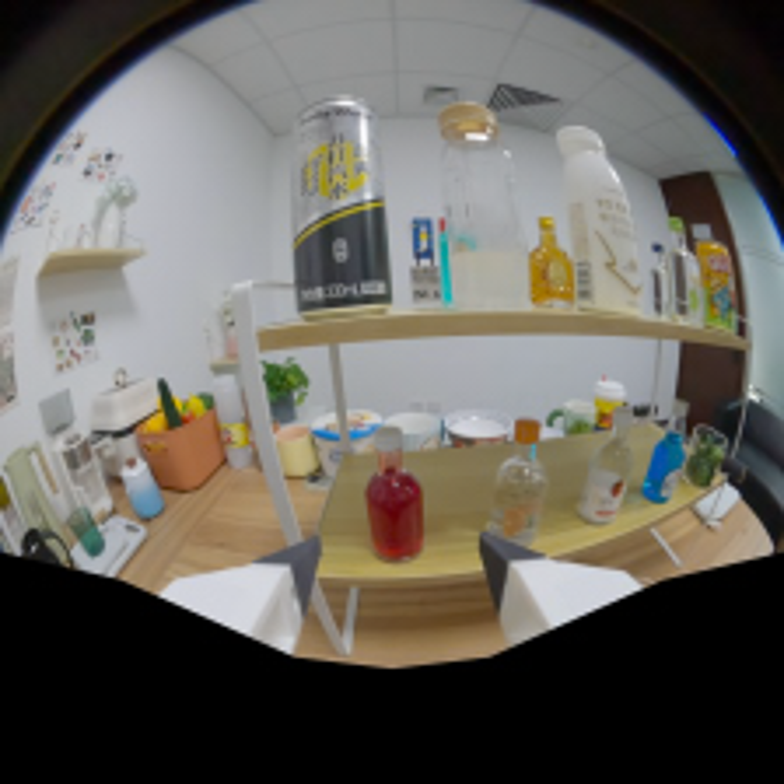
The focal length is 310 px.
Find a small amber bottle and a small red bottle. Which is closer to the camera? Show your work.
Small amber bottle: pixel (551, 267), depth ≈ 24.4 cm
Small red bottle: pixel (393, 512), depth ≈ 18.3 cm
Compare the depths: 18.3 < 24.4
Answer: small red bottle
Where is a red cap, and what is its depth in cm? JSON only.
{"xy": [526, 432], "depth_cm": 18.0}
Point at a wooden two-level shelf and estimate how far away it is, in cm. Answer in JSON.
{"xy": [526, 327], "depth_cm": 13.4}
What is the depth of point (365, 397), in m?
2.066
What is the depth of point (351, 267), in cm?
14.1
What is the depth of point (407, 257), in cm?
180.8
